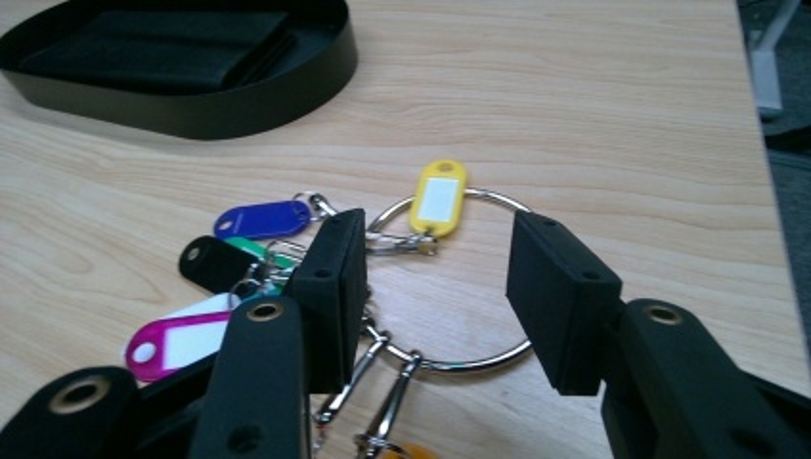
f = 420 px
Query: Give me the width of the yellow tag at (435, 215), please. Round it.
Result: Approximately 2 cm
